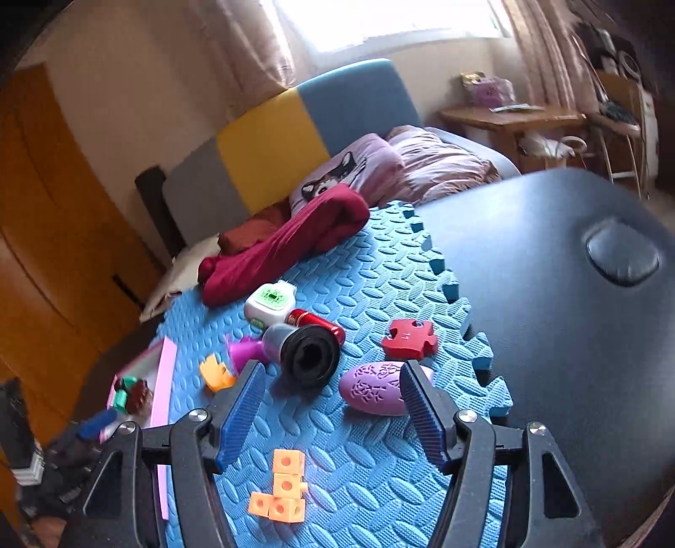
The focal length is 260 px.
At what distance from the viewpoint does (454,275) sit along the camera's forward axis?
269mm

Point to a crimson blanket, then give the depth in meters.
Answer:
(287, 249), 0.375 meters

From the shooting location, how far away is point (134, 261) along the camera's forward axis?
3.968ft

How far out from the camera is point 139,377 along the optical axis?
0.378m

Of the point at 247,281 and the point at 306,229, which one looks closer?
the point at 306,229

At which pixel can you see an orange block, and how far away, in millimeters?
(215, 372), 261 millimeters

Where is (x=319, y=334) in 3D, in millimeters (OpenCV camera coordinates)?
(-10, 35, 223)

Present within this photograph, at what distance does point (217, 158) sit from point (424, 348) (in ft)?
3.407

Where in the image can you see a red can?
(317, 322)

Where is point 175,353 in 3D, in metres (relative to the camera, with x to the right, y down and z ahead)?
(-0.264, 0.100, 0.373)

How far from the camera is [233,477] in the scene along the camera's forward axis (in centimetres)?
18.6

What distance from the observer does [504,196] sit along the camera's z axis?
330 mm

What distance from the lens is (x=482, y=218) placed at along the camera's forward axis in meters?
0.314

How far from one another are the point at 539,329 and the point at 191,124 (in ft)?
4.745

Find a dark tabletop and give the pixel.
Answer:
(569, 337)

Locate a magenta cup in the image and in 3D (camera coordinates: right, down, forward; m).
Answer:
(244, 350), at (-0.091, 0.058, 0.255)

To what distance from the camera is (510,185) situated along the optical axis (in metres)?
0.345

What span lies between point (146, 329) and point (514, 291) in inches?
32.71

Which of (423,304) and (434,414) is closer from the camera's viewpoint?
(434,414)

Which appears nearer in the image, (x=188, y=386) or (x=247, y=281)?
(x=188, y=386)

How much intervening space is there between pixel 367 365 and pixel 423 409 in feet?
0.378

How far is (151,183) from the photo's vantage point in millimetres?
978
